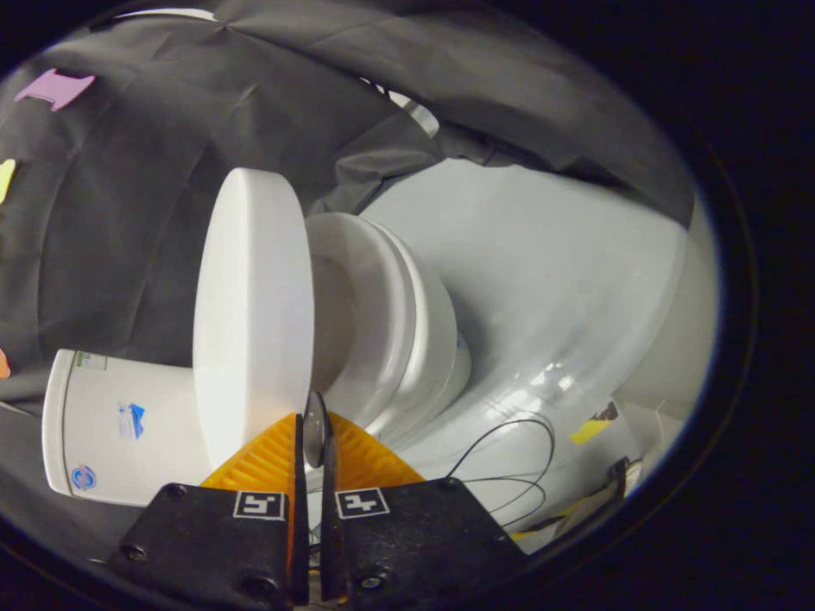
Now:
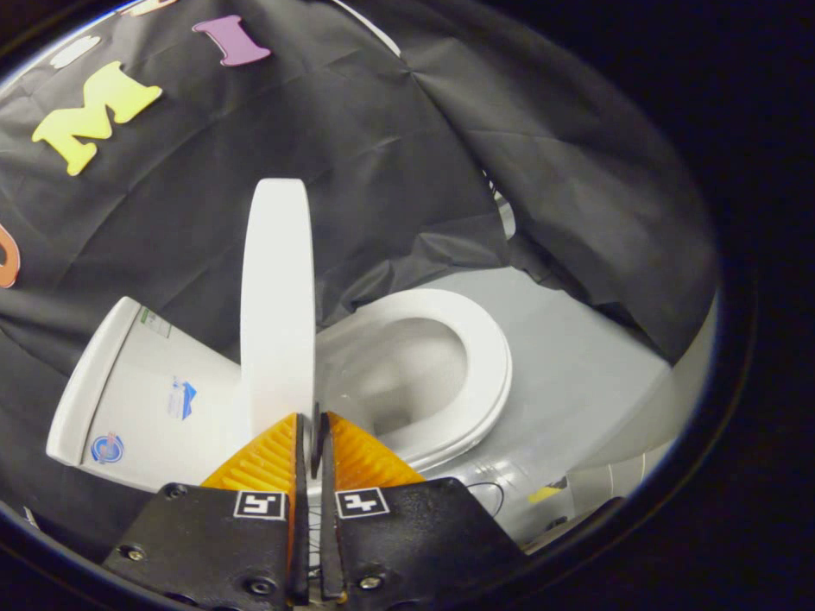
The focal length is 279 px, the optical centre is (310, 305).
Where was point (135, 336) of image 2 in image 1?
[76, 379]
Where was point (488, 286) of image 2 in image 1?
[432, 187]
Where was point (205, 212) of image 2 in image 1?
[114, 236]
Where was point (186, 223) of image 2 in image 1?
[103, 253]
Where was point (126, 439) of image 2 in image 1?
[94, 467]
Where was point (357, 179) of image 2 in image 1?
[237, 139]
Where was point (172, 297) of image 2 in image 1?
[132, 324]
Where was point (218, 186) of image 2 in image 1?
[111, 209]
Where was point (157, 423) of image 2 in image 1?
[116, 449]
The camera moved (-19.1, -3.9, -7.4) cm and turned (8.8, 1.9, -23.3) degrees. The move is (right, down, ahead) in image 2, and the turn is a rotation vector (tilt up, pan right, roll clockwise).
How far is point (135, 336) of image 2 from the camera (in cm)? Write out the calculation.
Match in image 1: (76, 379)
Lens distortion: too large to triangulate
Depth ≈ 41.0 cm
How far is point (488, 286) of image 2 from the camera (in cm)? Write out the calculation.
Match in image 1: (432, 187)
Lens distortion: too large to triangulate
Depth ≈ 84.4 cm
